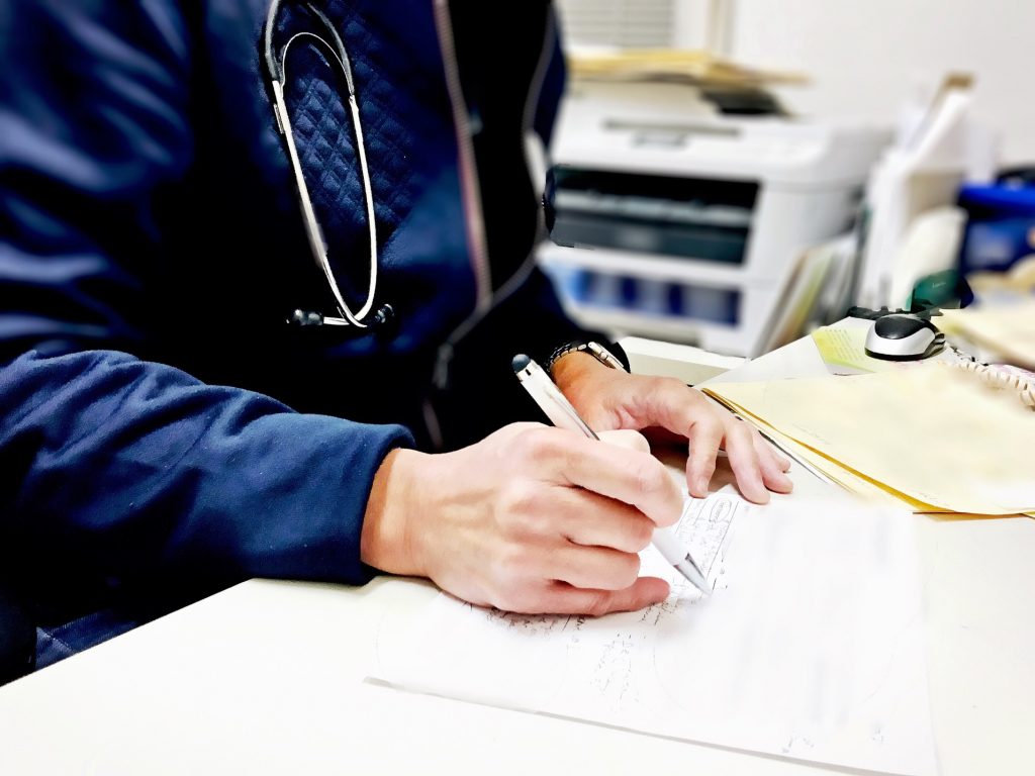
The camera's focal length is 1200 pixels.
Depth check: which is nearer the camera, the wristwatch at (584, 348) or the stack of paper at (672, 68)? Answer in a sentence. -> Between the wristwatch at (584, 348) and the stack of paper at (672, 68), the one more in the foreground is the wristwatch.
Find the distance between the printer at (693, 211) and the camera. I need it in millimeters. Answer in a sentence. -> The z-distance from the camera to the printer at (693, 211) is 1570 millimeters.
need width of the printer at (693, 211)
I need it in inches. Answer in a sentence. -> Width-wise, the printer at (693, 211) comes in at 15 inches.
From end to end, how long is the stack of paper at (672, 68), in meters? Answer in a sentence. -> In real life, the stack of paper at (672, 68) is about 0.28 meters long.
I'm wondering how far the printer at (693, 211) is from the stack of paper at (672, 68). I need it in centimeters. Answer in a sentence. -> The stack of paper at (672, 68) and the printer at (693, 211) are 23 centimeters apart.
